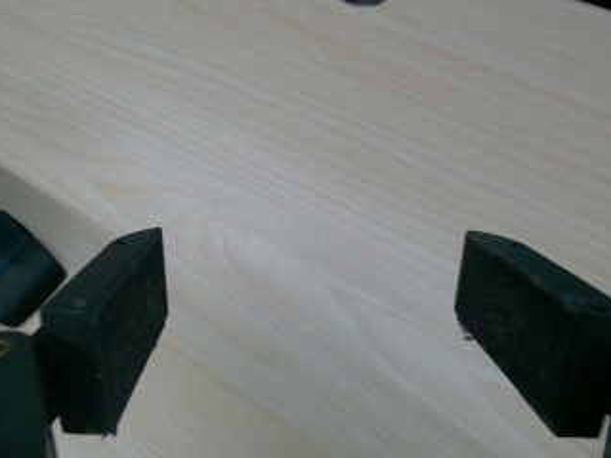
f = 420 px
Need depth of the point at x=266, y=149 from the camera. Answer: Approx. 10.7 inches.
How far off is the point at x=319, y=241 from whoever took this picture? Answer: Approx. 9.5 inches.
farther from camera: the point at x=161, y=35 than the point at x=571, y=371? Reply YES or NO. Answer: YES.
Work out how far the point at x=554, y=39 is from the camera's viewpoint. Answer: Approx. 13.4 inches.
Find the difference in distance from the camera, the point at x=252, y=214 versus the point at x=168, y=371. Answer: Approx. 1.8 inches.
